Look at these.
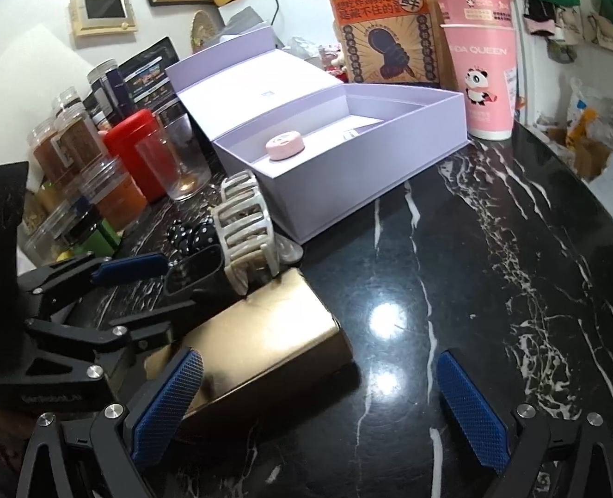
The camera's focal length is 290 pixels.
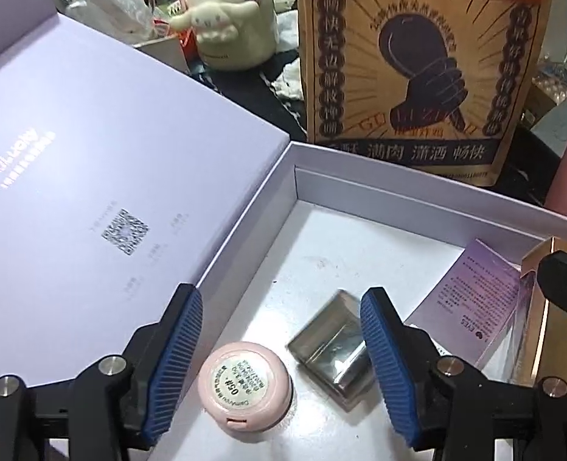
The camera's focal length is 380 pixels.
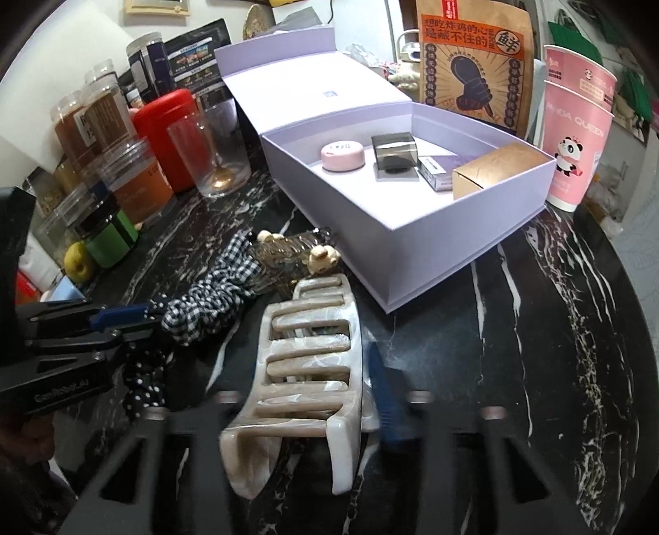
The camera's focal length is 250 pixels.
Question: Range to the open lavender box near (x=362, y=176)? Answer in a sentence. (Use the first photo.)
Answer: I'd say 22cm.

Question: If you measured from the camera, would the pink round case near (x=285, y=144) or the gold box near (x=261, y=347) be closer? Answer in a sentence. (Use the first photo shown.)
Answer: The gold box is closest.

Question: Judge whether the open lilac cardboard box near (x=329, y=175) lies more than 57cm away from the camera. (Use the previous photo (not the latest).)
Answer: no

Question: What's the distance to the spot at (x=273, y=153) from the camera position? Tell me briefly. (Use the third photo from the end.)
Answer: Maybe 35cm.

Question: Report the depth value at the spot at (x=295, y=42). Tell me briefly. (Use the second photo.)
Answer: Approximately 42cm.

